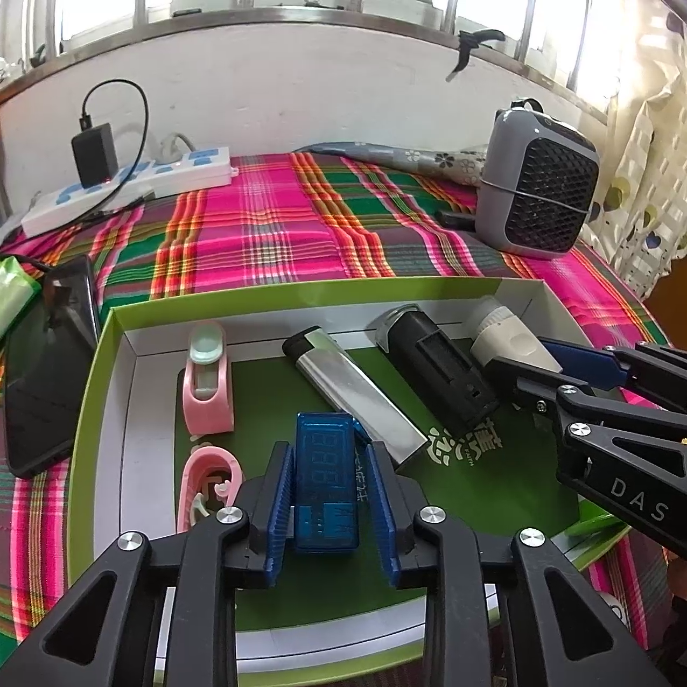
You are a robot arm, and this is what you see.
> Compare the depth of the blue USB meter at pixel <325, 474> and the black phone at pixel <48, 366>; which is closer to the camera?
Closer: the blue USB meter
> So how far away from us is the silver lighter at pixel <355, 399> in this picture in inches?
Close to 5.4 inches.
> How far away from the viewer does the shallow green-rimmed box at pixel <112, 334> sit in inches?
Roughly 4.9 inches.
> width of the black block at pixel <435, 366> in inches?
My estimate is 1.1 inches.
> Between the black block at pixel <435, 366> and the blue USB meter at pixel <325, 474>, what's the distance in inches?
2.7 inches or so.
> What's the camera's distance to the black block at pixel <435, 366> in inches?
That's 5.5 inches.
